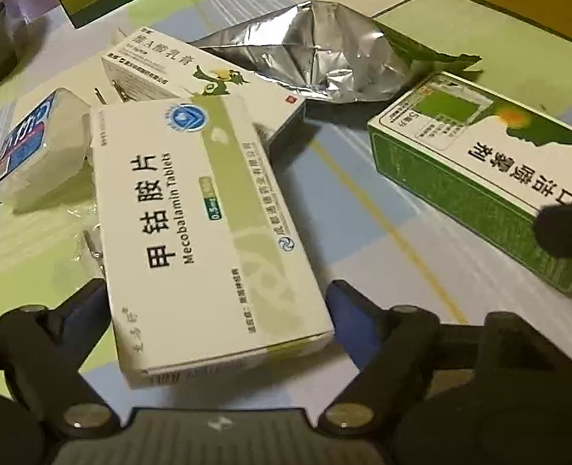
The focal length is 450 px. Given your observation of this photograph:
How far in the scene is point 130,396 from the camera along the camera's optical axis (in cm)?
17.1

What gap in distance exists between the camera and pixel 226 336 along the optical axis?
0.443 feet

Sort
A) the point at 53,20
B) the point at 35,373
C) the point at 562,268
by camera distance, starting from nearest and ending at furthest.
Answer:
the point at 35,373 < the point at 562,268 < the point at 53,20

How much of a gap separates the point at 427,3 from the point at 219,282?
287 mm

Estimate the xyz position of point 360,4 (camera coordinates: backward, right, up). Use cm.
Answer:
(-33.0, 6.6, 18.3)

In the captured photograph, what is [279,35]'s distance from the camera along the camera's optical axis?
24.8 centimetres

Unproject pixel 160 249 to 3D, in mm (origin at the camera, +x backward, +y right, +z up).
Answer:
(-147, -42, -6)

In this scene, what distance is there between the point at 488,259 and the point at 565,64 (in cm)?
15.7

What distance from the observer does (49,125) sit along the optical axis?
0.232m

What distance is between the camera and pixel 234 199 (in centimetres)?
16.3

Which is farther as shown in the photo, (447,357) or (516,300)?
(516,300)

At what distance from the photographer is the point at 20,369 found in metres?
0.070

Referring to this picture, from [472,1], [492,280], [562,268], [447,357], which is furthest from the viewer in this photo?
[472,1]

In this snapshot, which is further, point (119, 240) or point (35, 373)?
point (119, 240)

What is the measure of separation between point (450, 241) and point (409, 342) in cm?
10.6

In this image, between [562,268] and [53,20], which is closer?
[562,268]

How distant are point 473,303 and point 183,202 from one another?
4.61 inches

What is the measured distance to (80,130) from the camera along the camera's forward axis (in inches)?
9.80

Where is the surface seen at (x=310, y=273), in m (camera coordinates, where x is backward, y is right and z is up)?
(-0.152, 0.008, -0.014)

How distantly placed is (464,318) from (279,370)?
73 mm

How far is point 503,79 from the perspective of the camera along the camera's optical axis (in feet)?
0.776

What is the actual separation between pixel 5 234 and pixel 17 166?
0.055m

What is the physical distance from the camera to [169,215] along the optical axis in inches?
6.07
